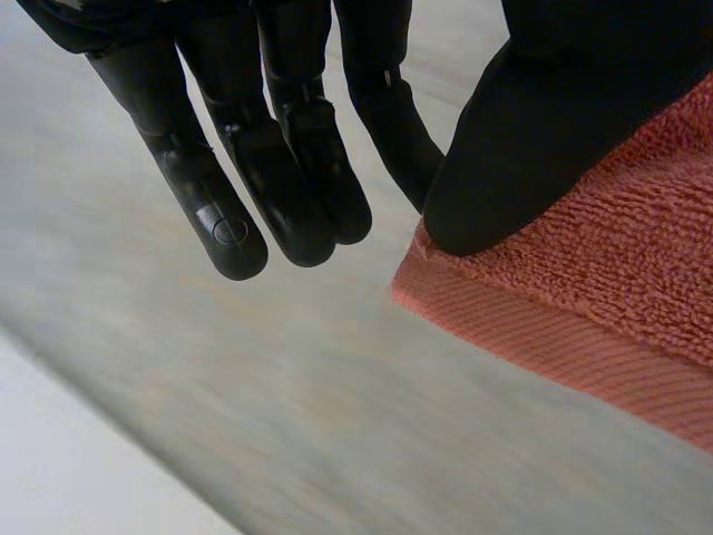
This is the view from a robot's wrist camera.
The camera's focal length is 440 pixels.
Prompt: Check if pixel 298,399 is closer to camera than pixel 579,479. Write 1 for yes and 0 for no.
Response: 0

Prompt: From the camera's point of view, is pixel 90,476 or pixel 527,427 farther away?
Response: pixel 90,476

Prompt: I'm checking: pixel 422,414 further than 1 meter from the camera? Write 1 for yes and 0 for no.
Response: 0

